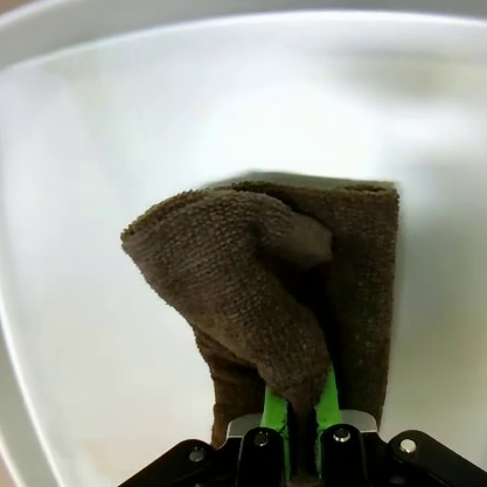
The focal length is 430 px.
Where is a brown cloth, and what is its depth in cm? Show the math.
Pixel: (276, 271)
Endpoints: (253, 183), (291, 404)
Apparent size = √((291 - 253)² + (404 - 183)²) = 224 px
True size ≈ 7.1 cm
Depth = focal length × true size / apparent size = 430 × 7.1 / 224 = 13.6 cm
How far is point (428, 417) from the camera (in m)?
0.158
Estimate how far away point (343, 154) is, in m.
0.135
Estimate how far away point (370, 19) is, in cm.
11.8
